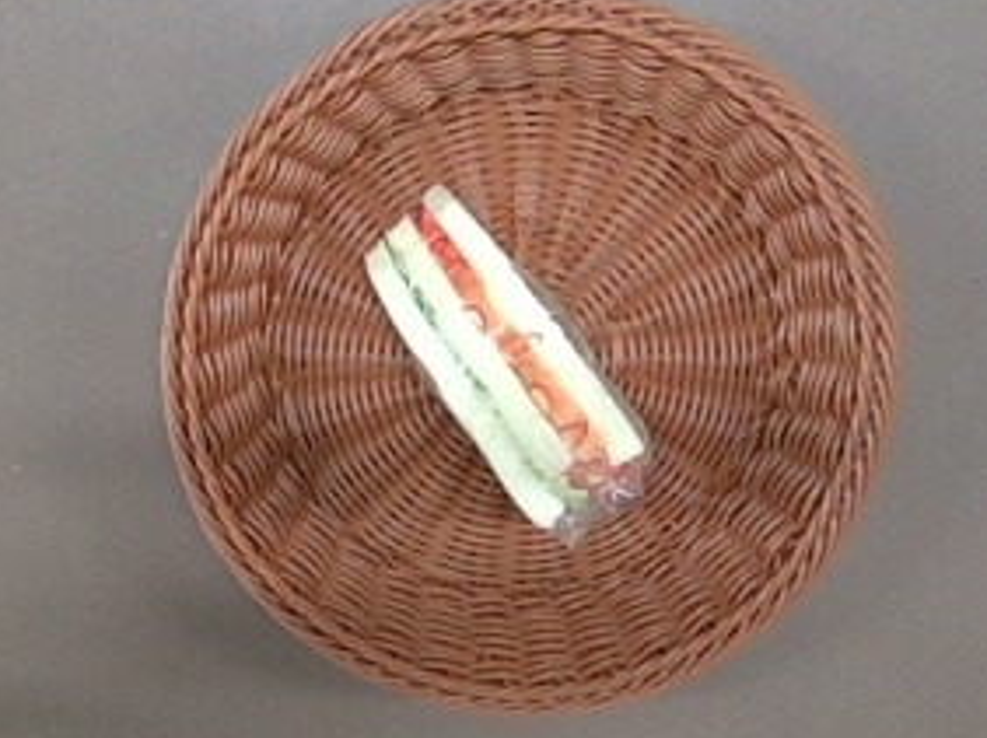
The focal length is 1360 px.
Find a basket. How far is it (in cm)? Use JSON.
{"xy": [624, 148], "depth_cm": 56.2}
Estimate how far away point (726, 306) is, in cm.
57.6
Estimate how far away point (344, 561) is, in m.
0.592
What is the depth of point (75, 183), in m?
0.580
